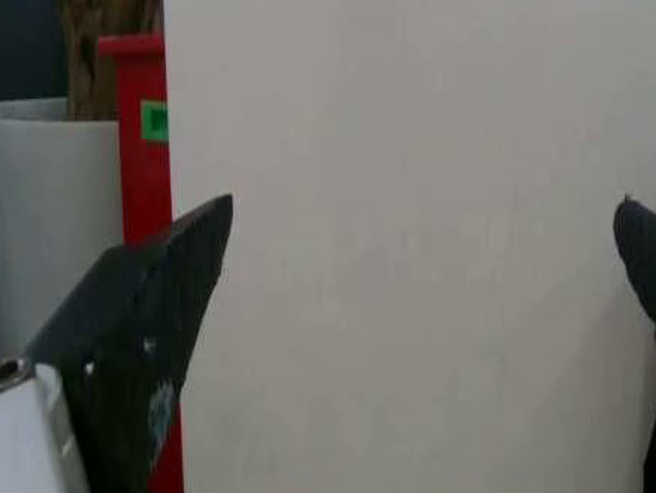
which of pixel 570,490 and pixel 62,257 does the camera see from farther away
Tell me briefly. pixel 62,257
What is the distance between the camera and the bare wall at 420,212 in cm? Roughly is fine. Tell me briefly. Somewhere near 45 cm.
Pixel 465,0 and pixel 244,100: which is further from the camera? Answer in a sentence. Pixel 244,100 is farther.
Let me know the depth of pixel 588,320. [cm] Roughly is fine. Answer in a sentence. I'd say 42 cm.
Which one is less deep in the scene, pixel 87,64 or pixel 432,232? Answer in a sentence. Pixel 432,232 is closer to the camera.
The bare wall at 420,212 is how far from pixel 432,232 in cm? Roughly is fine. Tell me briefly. Approximately 2 cm.
